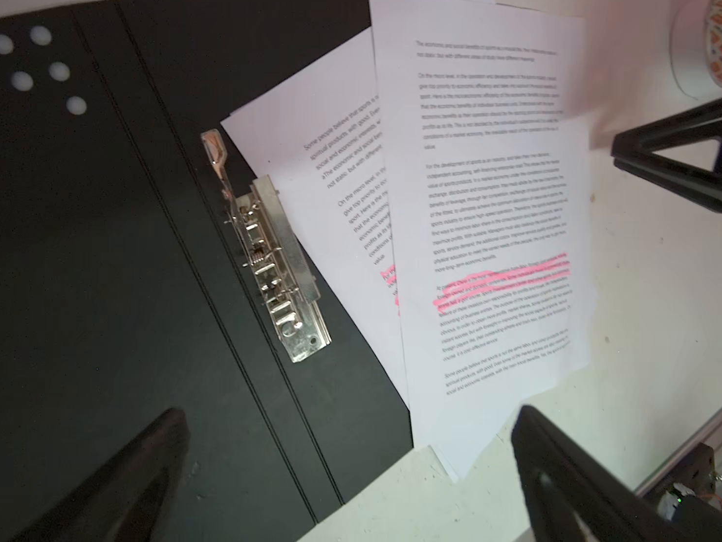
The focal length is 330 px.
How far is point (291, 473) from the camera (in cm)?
21.2
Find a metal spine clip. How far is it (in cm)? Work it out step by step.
Location: (275, 257)
Edge pixels: (243, 250), (292, 229)
Size in pixels = √((292 - 243)² + (250 - 229)²) = 53 px
True size ≈ 3.1 cm
Distance from the camera = focal length · true size / size in pixels = 330 · 3.1 / 53 = 19.3 cm
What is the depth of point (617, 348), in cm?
33.6
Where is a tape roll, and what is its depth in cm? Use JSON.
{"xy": [709, 29], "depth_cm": 32.2}
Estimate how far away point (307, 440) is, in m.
0.213
